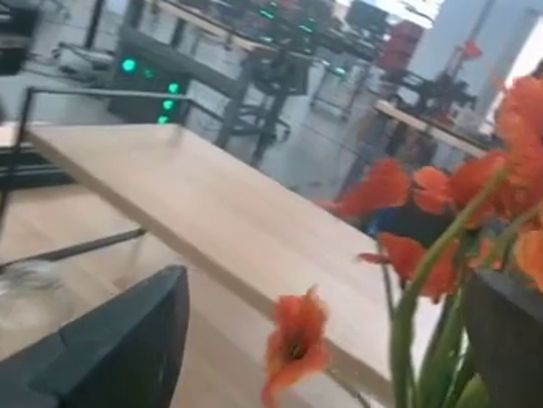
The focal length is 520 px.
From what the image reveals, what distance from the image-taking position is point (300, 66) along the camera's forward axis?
352.4 cm

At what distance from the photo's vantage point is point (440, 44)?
3554mm

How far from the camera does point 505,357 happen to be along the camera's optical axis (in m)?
0.087

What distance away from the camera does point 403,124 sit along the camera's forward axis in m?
3.174

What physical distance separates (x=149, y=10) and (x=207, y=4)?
15.37 inches

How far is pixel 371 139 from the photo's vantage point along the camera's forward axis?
329.7 cm

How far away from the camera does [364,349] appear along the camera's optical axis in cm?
30.5

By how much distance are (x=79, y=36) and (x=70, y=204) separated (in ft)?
11.543

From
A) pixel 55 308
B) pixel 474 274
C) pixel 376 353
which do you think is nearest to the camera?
pixel 474 274

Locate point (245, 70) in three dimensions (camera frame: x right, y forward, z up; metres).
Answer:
(-0.161, 3.265, 0.843)

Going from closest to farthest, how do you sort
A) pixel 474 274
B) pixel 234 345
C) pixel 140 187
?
pixel 474 274
pixel 140 187
pixel 234 345

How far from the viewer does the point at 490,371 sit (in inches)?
3.59

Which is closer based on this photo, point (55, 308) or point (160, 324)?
point (160, 324)

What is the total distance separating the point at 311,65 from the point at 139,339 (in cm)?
364.5

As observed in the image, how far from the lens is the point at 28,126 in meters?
0.414

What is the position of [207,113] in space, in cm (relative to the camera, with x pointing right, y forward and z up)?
(-42.0, 340.3, 59.1)

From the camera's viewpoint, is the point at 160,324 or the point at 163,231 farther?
the point at 163,231

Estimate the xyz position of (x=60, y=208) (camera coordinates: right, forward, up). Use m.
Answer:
(-0.245, 0.607, -0.005)

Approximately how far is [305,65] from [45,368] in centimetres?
361.7

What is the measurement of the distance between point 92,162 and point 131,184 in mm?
39

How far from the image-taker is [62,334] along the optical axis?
2.79 inches

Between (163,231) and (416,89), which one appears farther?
(416,89)

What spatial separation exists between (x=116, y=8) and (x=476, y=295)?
381.8 cm
